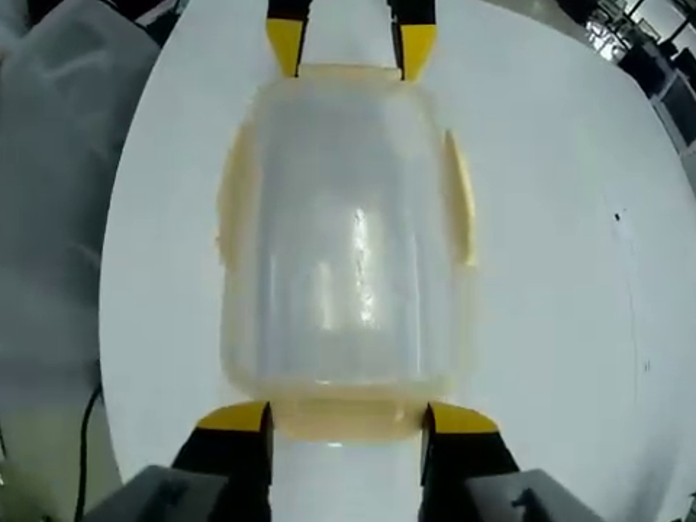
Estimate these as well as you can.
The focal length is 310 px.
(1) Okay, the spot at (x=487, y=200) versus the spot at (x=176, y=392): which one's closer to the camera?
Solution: the spot at (x=176, y=392)
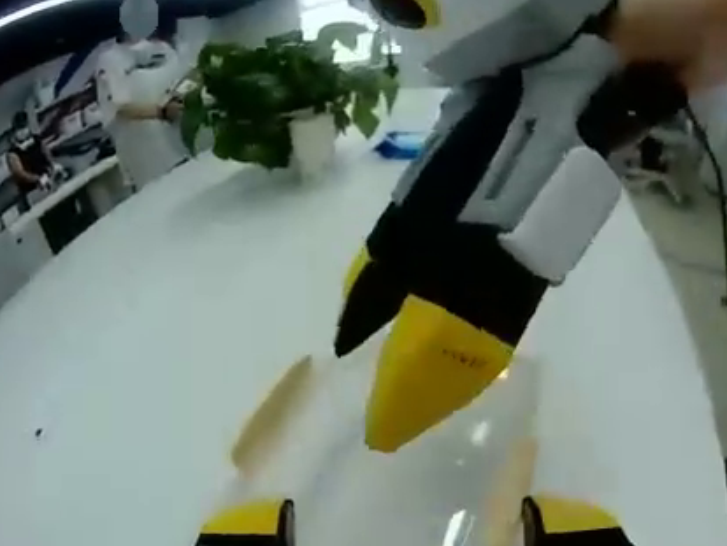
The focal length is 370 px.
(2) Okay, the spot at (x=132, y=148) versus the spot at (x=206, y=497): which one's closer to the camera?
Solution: the spot at (x=206, y=497)
